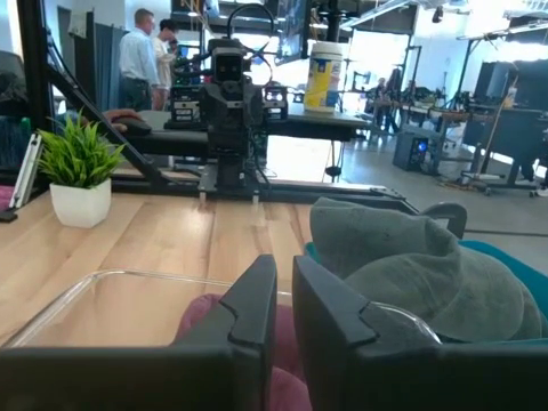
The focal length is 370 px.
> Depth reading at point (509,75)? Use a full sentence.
The camera depth at point (509,75) is 405 centimeters.
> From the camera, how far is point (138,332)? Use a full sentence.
The distance from the camera to point (138,332) is 35 centimeters.
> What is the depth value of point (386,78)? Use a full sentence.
The distance between the lens and point (386,78) is 472 centimeters.
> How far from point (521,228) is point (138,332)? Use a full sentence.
The real-world distance between point (138,332) and point (521,228) is approximately 360 centimeters.
